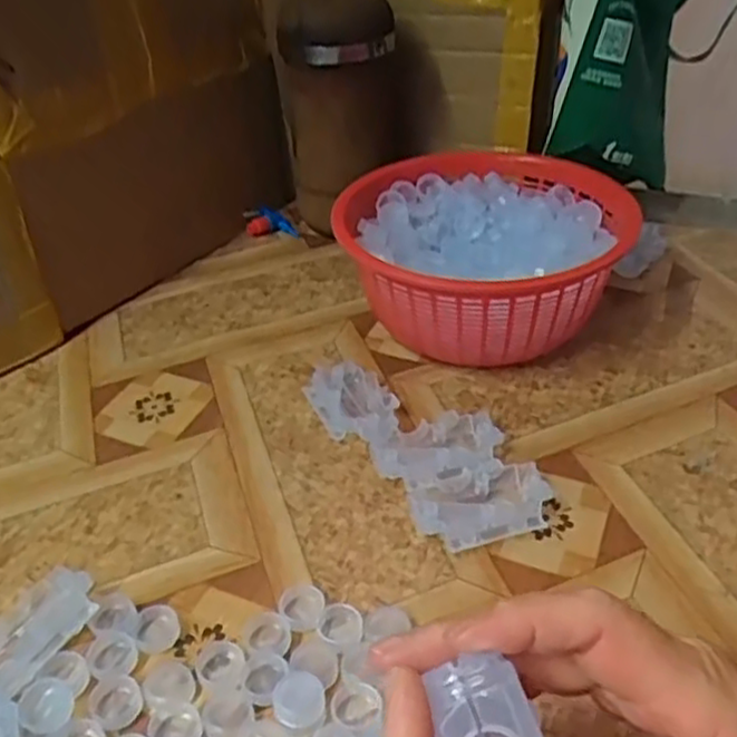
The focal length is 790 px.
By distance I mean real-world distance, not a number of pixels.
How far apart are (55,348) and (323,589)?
281mm

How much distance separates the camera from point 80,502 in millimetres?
416

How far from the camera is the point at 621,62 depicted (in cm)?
59.1

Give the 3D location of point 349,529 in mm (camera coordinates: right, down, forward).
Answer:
(-9, 80, 394)

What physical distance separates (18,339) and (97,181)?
0.387 feet

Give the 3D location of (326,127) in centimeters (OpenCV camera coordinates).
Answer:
(-3.1, -17.9, 59.4)

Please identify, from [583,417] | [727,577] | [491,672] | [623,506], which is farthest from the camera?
[583,417]

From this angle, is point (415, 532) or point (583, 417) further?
point (583, 417)

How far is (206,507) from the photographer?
408 millimetres

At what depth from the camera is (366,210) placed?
547 mm

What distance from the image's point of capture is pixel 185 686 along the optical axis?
326 millimetres

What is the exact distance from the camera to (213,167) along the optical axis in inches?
24.62

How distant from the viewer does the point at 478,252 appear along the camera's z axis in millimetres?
533

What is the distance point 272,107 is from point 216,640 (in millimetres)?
474

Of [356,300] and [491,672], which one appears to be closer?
[491,672]

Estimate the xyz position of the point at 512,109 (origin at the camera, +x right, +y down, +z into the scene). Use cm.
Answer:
(12.0, -21.5, 66.5)

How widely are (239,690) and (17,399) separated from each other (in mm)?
265

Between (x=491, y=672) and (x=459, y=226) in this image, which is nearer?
(x=491, y=672)

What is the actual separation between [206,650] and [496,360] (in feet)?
0.80

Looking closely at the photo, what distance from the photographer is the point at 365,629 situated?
0.34 m

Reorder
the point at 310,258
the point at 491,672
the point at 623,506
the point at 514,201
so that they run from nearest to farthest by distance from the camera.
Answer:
the point at 491,672
the point at 623,506
the point at 514,201
the point at 310,258

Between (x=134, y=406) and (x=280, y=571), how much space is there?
0.17 metres

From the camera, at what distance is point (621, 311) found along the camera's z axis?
55.2 cm
